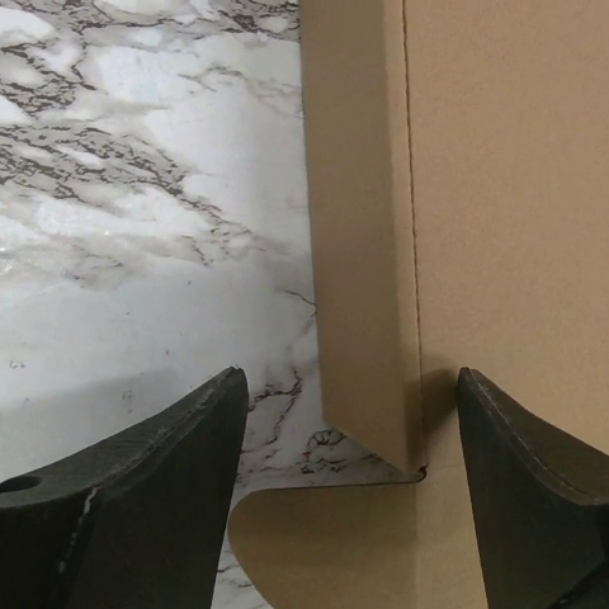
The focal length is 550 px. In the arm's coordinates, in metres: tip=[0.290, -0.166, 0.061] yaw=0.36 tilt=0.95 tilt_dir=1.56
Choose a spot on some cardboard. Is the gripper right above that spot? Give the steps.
Cardboard: pixel (590, 161)
Going straight down, the gripper lands at: (290, 363)
Error right in the picture ≈ 0.074 m
Error up in the picture ≈ 0.064 m
Picture right, in the arm's axes = (cos(yaw), sin(yaw)) = (cos(0.36), sin(0.36)) = (0.936, 0.352)
Picture up, in the arm's axes = (-sin(yaw), cos(yaw)) = (-0.352, 0.936)
Move = error right × picture right + error up × picture up = 0.074 × (0.936, 0.352) + 0.064 × (-0.352, 0.936) = (0.047, 0.086) m
Goal = tip + move = (0.290, -0.166) + (0.047, 0.086) = (0.337, -0.080) m
Length of the move = √(0.047² + 0.086²) = 0.098 m
Lined up (within 0.02 m)? 0.098 ≥ 0.02, so no
